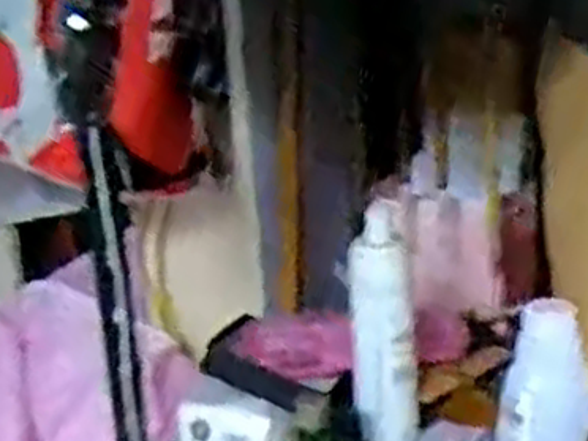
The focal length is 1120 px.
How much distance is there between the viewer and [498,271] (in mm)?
832

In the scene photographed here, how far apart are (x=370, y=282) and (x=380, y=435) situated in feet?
0.32

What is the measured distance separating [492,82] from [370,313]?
19.4cm

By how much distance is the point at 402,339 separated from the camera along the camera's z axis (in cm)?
71.6

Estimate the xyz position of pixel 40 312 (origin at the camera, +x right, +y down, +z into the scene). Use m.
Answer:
(-0.243, 0.088, 1.069)

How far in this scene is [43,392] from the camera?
101.1 cm

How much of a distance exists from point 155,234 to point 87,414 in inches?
7.41

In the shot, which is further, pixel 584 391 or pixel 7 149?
pixel 7 149

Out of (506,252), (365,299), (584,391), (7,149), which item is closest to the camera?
(584,391)

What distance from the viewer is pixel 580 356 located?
2.100 feet

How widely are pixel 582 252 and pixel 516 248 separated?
0.20 meters

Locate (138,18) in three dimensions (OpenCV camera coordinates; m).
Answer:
(-0.114, -0.148, 0.822)

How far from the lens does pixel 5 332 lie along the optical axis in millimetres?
1075

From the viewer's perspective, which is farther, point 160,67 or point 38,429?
point 38,429

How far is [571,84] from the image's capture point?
61.6 cm

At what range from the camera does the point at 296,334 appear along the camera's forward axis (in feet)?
2.56

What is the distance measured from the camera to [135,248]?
43.32 inches

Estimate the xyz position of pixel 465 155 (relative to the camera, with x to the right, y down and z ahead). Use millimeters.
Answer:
(124, -47, 818)

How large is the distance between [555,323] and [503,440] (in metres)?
0.07

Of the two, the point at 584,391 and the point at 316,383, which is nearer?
the point at 584,391

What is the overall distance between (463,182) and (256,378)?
0.21 m

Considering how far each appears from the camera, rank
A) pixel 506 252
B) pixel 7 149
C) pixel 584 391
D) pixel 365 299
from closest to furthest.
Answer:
pixel 584 391, pixel 365 299, pixel 506 252, pixel 7 149

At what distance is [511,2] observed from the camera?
2.481ft
